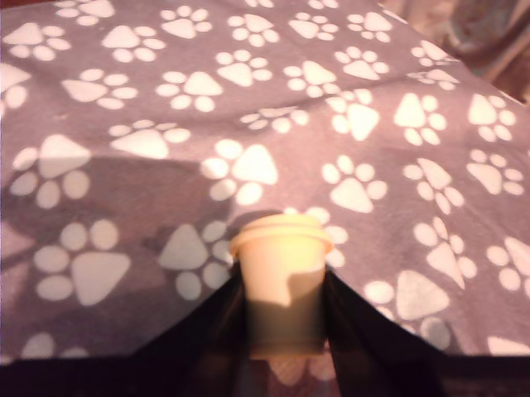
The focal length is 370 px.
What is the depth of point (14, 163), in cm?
15.0
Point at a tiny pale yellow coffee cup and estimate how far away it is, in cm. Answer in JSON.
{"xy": [282, 274], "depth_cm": 11.5}
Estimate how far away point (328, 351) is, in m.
0.130
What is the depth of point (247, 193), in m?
0.156
